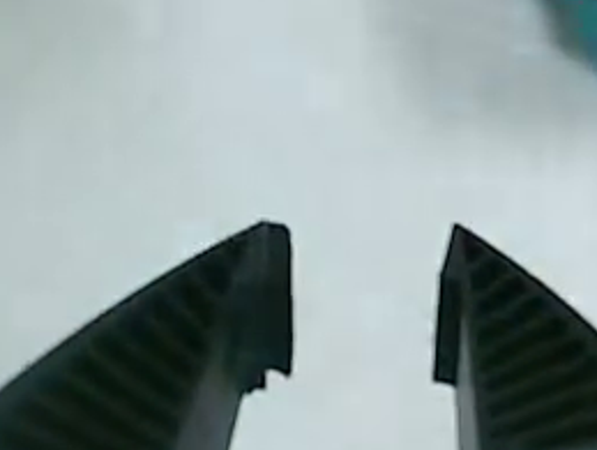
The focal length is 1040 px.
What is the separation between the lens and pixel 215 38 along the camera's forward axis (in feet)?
0.73

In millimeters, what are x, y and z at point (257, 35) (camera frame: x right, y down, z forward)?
(-9, -41, 224)

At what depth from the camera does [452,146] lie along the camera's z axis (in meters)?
0.23

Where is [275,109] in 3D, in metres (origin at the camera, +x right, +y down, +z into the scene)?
(-0.005, -0.025, 0.225)

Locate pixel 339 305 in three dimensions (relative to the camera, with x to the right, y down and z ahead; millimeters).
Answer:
(9, 17, 229)

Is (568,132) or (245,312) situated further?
(568,132)

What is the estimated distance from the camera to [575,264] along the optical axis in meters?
0.23

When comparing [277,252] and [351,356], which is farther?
[351,356]

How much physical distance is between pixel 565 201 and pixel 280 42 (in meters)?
0.07

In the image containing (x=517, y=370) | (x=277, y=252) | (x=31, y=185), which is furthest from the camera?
(x=31, y=185)

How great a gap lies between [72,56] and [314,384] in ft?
0.28

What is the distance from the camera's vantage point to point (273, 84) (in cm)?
22.5

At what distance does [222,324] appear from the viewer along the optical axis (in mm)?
116

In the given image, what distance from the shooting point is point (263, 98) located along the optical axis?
0.23 m

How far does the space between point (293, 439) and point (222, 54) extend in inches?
3.30

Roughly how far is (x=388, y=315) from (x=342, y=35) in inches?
2.45

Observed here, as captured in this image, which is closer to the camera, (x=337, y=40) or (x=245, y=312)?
(x=245, y=312)

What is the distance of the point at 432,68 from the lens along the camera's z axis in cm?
22.9

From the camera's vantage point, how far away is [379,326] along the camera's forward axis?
230 millimetres

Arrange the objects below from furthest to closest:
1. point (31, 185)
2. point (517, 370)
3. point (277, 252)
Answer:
1. point (31, 185)
2. point (277, 252)
3. point (517, 370)

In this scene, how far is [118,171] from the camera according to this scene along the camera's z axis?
0.22 metres

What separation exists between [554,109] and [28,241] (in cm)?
11.8
